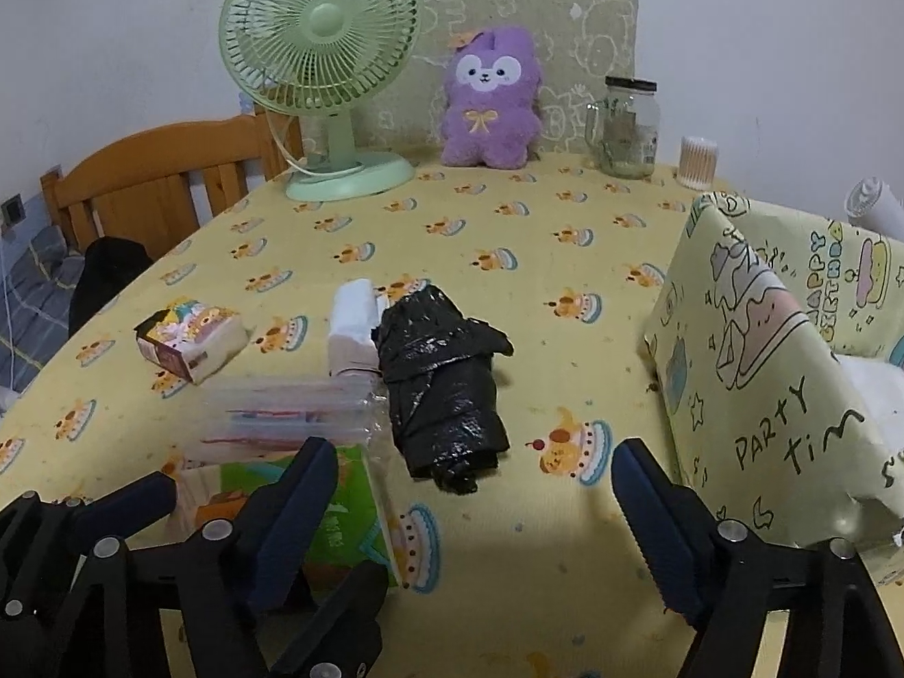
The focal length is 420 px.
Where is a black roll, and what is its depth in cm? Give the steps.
Position in the image: (444, 404)
Edge pixels: (388, 398), (495, 382)
Size in the image = √((495 − 388)² + (398 − 382)²) = 108 px
Real size ≈ 4.6 cm
Distance = focal length × real size / size in the image = 420 × 4.6 / 108 = 17.9 cm
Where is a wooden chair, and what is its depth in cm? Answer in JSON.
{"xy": [154, 192], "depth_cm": 69.1}
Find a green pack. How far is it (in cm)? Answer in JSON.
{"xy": [340, 519], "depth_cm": 11.8}
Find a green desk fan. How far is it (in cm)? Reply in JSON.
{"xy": [320, 61], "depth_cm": 33.2}
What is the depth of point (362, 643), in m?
0.081
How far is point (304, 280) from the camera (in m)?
0.304
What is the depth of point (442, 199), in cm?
43.9
